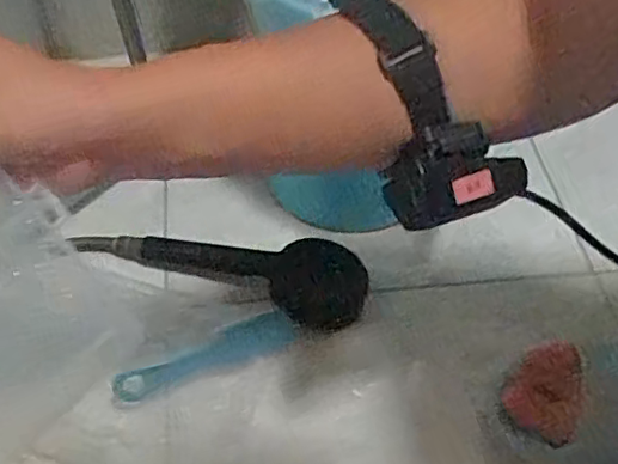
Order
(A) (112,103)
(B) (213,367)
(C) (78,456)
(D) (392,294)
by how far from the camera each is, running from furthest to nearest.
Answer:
(D) (392,294) > (B) (213,367) > (C) (78,456) > (A) (112,103)

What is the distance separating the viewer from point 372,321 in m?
0.67

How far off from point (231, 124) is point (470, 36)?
126mm

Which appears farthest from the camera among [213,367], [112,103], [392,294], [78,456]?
[392,294]

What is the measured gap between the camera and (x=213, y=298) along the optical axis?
67.4cm

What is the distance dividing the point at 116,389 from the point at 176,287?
0.12m

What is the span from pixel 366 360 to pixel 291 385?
72mm

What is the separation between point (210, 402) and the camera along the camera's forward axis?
59.4 cm

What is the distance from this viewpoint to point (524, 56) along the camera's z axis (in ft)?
1.23

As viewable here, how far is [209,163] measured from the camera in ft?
1.23

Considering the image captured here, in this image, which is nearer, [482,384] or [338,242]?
[482,384]

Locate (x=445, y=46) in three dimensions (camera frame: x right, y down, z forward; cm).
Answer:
(6.6, -9.2, 37.1)

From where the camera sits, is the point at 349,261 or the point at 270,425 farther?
the point at 349,261

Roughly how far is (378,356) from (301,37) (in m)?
0.34

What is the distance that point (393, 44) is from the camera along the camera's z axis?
0.37 meters

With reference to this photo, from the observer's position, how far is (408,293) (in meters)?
0.69

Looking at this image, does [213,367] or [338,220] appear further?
[338,220]

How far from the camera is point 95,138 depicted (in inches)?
13.77

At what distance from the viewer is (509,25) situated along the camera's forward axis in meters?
0.37

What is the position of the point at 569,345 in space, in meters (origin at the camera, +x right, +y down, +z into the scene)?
(0.208, 0.092, 0.602)

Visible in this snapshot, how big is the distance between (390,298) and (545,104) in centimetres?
33.0

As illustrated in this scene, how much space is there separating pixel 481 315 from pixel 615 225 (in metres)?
0.22

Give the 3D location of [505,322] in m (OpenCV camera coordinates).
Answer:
(0.174, 0.082, 0.665)
